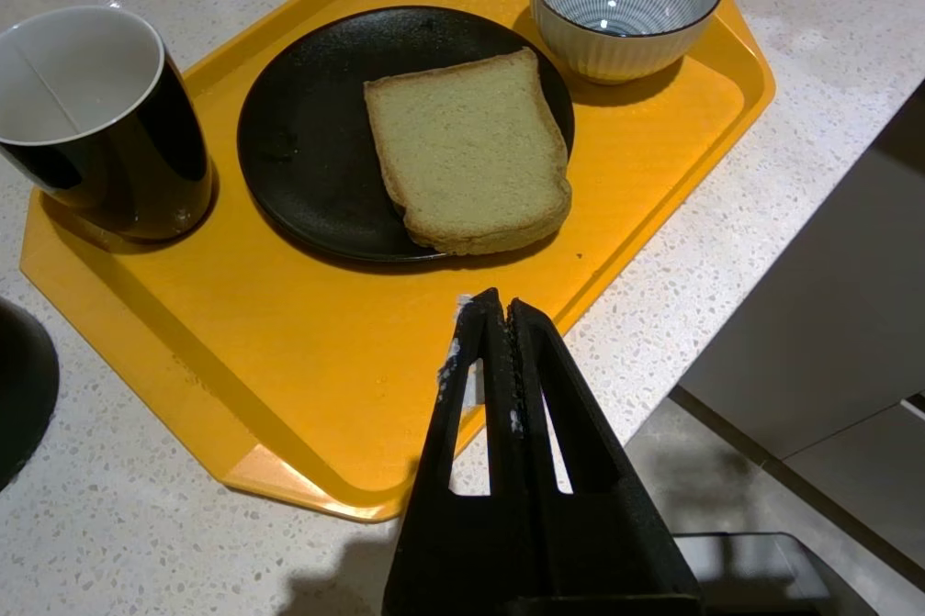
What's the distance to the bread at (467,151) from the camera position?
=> 347 mm
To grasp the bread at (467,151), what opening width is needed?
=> 105 mm
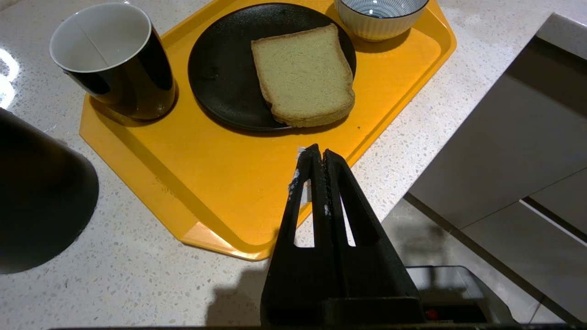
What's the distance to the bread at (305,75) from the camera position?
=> 347 mm
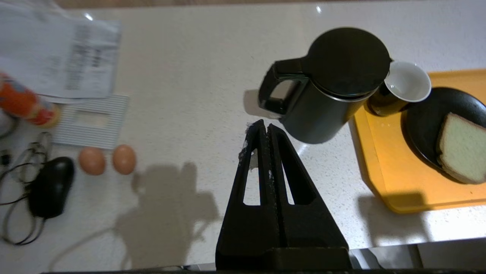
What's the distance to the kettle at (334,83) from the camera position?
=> 358 mm
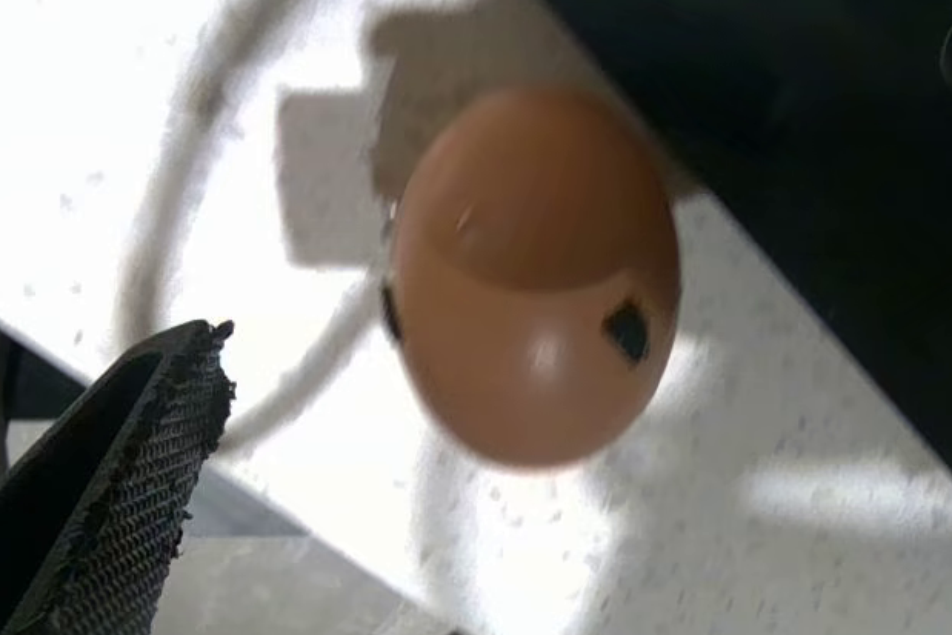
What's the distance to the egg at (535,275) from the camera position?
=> 128 mm
